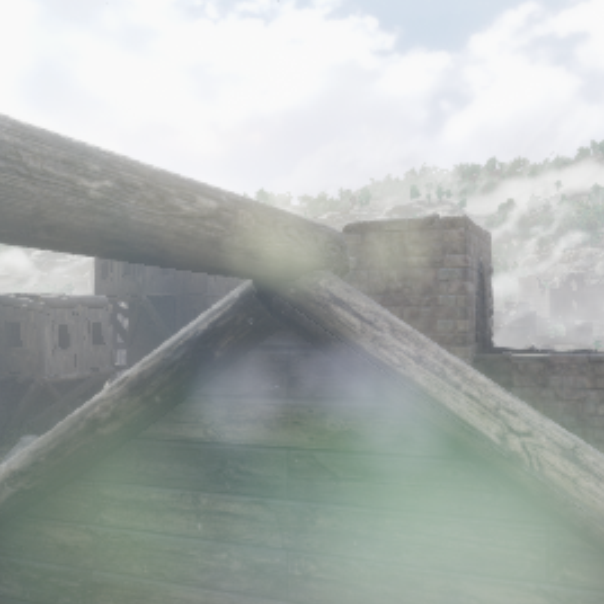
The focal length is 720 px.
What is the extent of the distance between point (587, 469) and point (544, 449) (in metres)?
0.22

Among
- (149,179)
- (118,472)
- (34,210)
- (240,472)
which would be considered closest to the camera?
(34,210)

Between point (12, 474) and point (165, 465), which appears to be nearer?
point (165, 465)

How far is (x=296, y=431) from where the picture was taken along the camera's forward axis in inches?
169

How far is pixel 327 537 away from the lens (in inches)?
164

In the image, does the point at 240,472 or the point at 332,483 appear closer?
the point at 332,483

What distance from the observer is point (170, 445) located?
4704mm

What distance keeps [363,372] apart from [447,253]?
784 inches

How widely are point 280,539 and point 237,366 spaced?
3.54 feet

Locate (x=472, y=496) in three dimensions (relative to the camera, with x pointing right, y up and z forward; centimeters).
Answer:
(92, -105, 381)

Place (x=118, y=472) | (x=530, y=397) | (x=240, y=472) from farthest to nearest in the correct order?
(x=530, y=397) > (x=118, y=472) > (x=240, y=472)

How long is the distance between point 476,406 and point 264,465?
1.39 m

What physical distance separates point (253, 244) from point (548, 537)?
2132mm

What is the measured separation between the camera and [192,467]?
4618 millimetres

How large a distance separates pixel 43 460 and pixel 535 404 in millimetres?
20819

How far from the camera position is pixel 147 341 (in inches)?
1565

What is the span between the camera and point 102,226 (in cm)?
292

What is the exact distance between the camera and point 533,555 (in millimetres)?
3652

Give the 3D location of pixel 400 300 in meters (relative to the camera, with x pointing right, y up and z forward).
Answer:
(3.31, -0.02, 23.96)

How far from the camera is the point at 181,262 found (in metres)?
3.42

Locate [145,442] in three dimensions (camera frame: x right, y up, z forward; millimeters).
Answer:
(-1027, -942, 4793)

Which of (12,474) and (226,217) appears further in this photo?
(12,474)

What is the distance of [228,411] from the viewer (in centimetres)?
452
